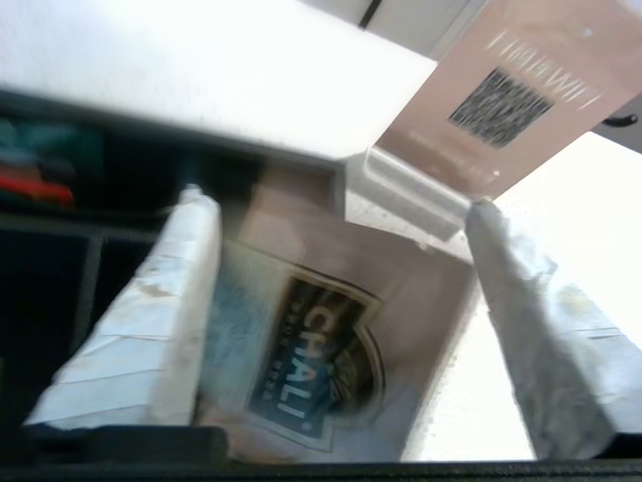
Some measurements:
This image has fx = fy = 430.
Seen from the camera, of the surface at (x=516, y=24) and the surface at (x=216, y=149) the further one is the surface at (x=516, y=24).
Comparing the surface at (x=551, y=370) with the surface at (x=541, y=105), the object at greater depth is the surface at (x=541, y=105).
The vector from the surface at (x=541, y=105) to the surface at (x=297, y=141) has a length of 151 millimeters.
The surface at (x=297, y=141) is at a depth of 291 millimeters.
